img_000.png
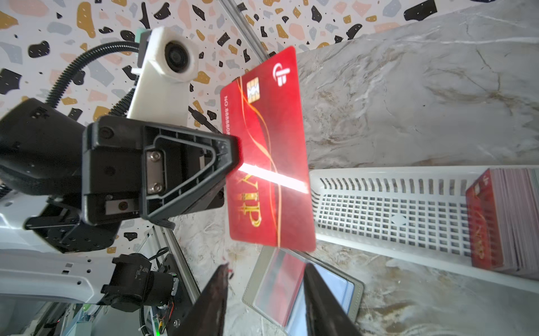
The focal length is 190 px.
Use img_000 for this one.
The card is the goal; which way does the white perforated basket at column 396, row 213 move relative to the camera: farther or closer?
closer
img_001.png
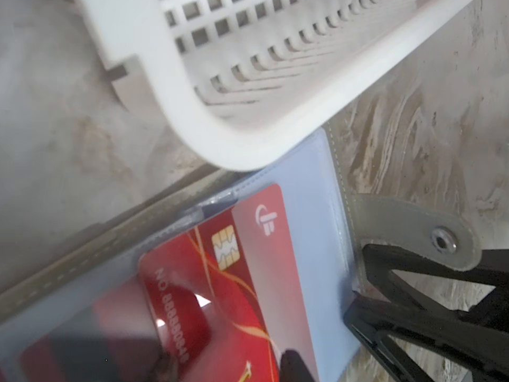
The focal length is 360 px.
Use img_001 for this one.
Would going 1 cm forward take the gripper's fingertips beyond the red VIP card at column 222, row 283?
no
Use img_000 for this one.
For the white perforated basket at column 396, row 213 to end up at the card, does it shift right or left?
left
